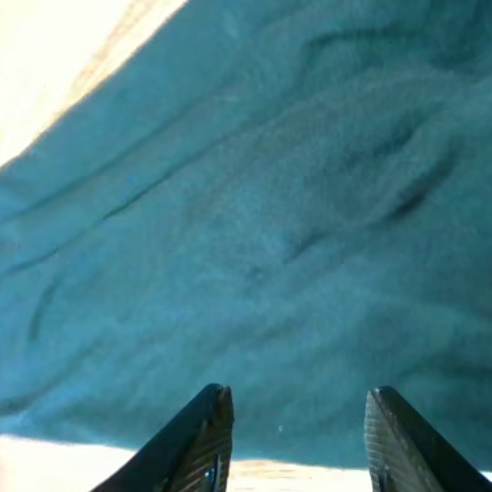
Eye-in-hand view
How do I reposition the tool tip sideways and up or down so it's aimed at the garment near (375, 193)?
Jog 24 mm right and 29 mm up.

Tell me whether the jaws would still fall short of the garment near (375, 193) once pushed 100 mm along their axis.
no

